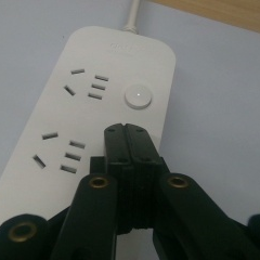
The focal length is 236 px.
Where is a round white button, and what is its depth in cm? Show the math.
Pixel: (138, 97)
Edge pixels: (125, 97), (152, 97)
Size in the image = 152 - 125 = 27 px
Actual size ≈ 1.5 cm
Distance from the camera = focal length × actual size / size in the image = 236 × 1.5 / 27 = 13.1 cm
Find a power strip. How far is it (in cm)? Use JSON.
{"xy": [84, 125], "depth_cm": 11.7}
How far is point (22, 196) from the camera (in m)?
0.101
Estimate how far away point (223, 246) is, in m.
0.049
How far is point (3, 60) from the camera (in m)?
0.176
